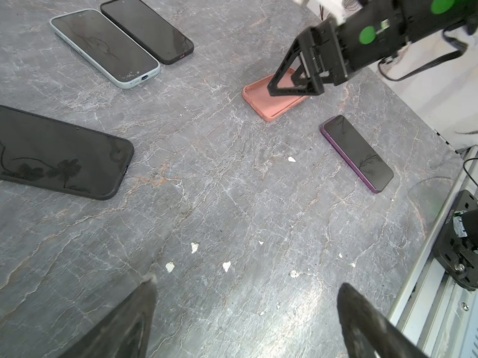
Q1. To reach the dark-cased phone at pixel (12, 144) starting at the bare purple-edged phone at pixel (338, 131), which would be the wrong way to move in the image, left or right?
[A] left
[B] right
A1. B

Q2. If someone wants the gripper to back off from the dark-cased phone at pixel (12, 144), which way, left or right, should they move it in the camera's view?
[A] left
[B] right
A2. B

